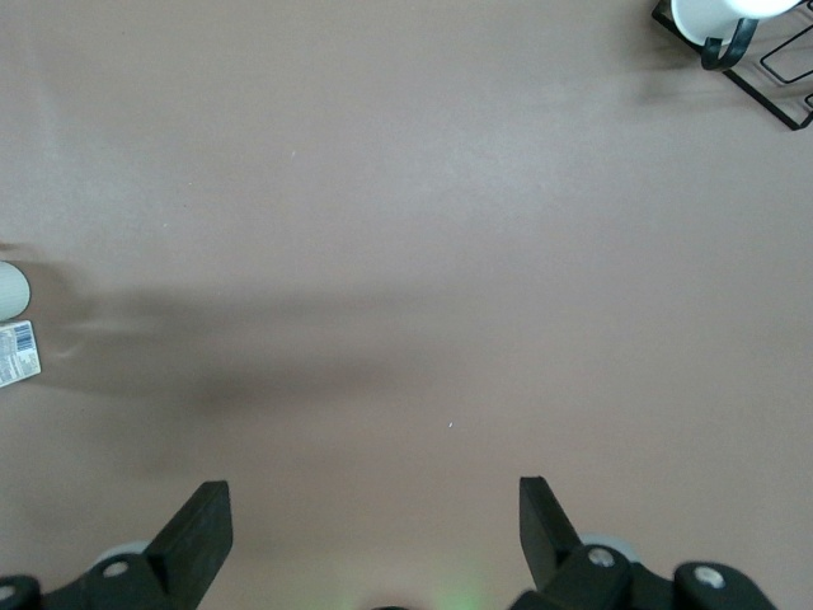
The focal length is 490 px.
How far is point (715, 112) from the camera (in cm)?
57.1
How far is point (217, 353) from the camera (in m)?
0.64
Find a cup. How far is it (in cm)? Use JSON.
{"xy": [15, 292], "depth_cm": 60.0}
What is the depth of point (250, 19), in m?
0.57
